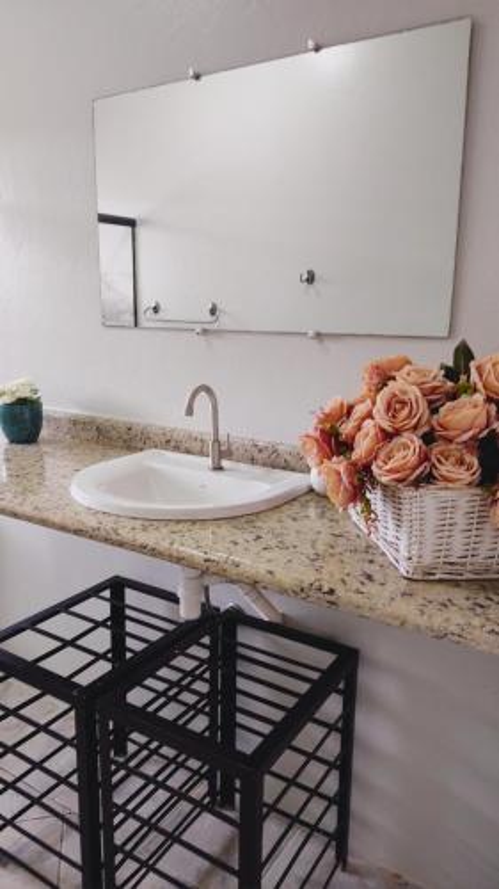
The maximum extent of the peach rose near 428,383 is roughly 0.09 meters.
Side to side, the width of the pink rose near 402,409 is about 0.09 meters.
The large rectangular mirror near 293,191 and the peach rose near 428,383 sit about 0.65 meters from each other.
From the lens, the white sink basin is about 1.87 meters away.
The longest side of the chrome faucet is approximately 0.19 meters.
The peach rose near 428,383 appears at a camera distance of 1.32 meters.
